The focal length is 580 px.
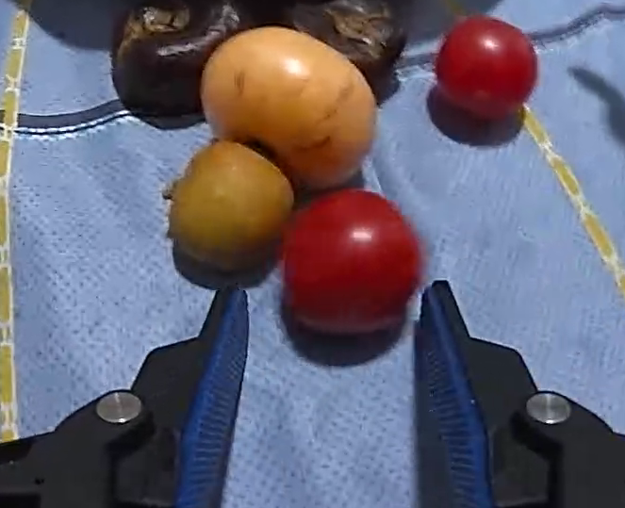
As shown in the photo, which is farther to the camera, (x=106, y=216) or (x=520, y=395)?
(x=106, y=216)

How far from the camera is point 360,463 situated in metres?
0.117

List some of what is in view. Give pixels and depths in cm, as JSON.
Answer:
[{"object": "small yellowish-brown fruit", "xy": [231, 205], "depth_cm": 12.3}, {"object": "larger tan fruit", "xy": [289, 106], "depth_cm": 12.1}, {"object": "red tomato", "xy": [349, 259], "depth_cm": 11.5}]

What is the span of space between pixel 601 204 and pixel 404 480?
0.095 metres

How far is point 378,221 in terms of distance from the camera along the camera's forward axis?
0.387ft

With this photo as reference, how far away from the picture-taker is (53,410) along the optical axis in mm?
119

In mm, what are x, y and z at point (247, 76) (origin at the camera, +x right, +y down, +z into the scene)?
(-14, -38, 122)

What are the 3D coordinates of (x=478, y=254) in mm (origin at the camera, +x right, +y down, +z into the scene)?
(42, 1, 143)

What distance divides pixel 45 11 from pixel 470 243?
0.167 metres

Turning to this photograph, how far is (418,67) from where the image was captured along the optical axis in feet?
0.578

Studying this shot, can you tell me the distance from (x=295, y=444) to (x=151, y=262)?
56 mm

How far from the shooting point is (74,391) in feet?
0.400

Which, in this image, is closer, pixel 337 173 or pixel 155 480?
pixel 155 480

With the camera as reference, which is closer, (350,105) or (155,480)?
(155,480)

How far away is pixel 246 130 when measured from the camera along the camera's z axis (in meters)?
0.126

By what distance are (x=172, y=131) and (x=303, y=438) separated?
9.1 cm

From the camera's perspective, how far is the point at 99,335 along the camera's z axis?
5.08 inches

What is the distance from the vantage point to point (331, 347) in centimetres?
13.0
